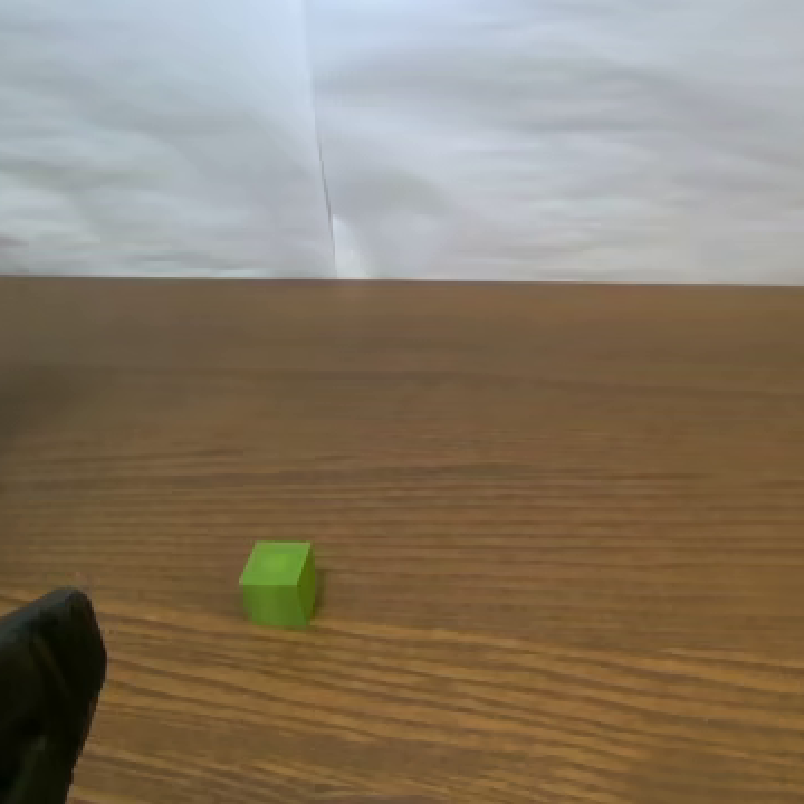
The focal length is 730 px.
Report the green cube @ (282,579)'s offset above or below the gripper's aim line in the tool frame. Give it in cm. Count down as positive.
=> 14.4
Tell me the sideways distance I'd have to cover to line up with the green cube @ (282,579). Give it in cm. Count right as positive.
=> -7.9
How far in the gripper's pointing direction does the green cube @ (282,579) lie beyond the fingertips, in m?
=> 0.173
